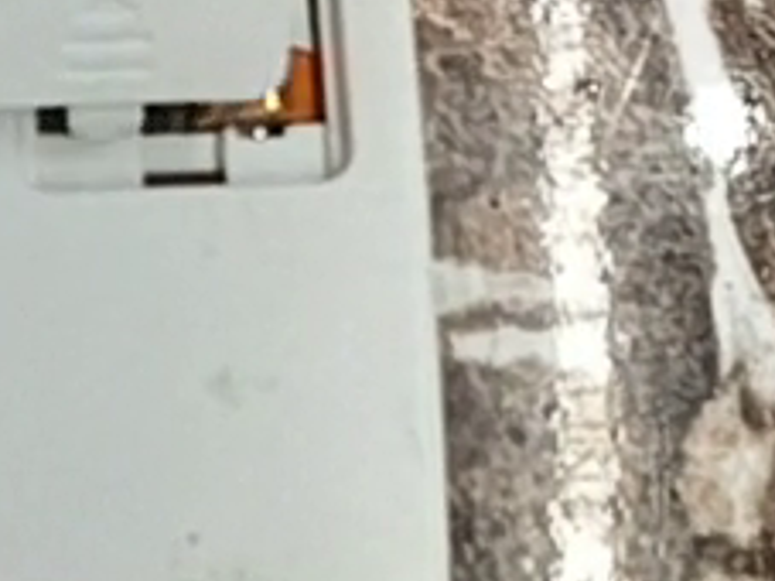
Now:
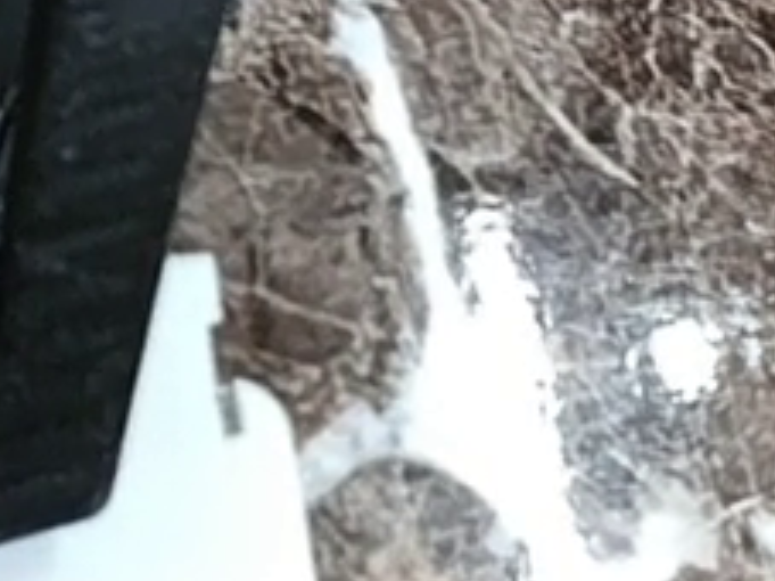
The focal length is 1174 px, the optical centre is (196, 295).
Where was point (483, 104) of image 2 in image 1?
out of view
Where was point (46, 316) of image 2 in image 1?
moved
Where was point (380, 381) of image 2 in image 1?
out of view
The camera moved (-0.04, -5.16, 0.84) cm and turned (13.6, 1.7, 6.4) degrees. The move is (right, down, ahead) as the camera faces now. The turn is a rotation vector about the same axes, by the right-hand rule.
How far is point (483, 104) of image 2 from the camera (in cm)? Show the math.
In image 1: out of view, so can't triangulate
Estimated depth ≈ 12.9 cm
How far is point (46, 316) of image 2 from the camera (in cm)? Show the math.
In image 1: it moved, so can't triangulate
Estimated depth ≈ 7.0 cm
